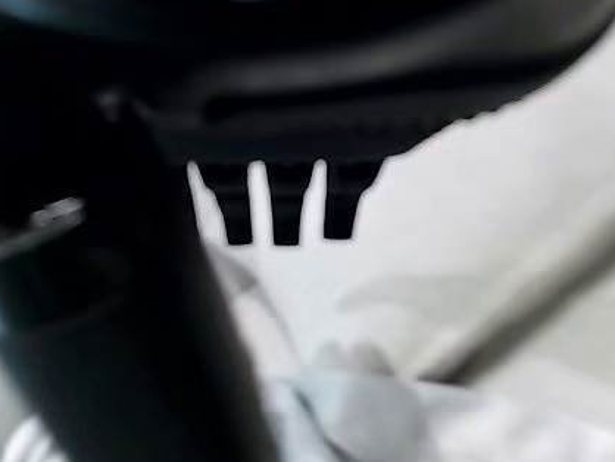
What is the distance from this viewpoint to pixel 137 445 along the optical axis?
6.3 centimetres

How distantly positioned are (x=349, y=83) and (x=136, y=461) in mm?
63

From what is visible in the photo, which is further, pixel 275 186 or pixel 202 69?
pixel 275 186

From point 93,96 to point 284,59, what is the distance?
25mm

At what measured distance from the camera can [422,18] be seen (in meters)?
0.057

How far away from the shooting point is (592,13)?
0.067 meters

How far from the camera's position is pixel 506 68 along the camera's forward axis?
66 millimetres

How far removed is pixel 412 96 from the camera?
6.5cm

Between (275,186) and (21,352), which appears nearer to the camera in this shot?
(21,352)

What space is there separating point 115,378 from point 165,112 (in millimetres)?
37

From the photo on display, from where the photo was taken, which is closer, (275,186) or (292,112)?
(292,112)

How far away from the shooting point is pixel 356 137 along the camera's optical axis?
2.78 inches

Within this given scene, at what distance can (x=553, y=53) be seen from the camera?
6.8 cm

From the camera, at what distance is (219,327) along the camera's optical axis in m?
0.072

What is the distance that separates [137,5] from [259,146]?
0.090ft

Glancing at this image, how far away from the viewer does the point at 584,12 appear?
0.215ft

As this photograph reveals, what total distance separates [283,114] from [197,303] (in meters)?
0.031

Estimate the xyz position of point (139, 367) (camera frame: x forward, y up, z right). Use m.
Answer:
(0.059, -0.019, -0.024)

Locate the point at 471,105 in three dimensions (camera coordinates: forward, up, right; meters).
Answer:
(0.069, 0.018, 0.024)

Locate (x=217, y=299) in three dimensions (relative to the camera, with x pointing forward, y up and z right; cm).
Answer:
(7.2, -1.1, -1.5)
